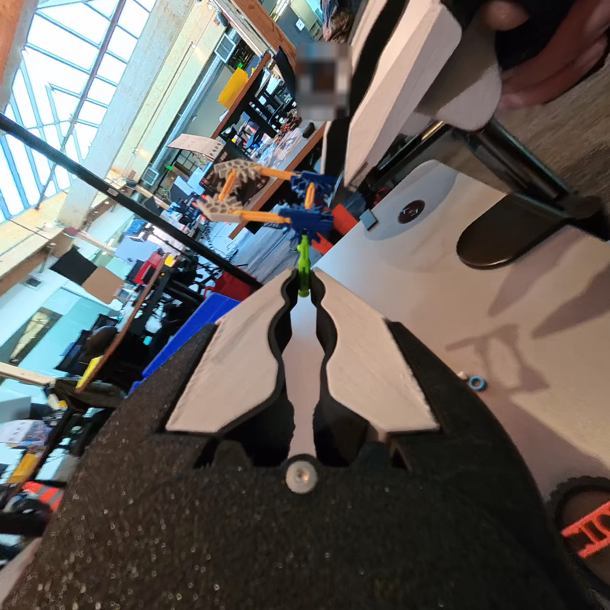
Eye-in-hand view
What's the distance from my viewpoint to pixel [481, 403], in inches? ~2.7 in
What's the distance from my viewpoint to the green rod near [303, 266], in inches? ~5.1 in
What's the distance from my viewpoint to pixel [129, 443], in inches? ~2.4 in
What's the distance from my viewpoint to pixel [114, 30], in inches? ~173.9 in
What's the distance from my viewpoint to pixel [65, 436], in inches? ~136.1 in
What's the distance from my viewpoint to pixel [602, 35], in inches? ~4.9 in
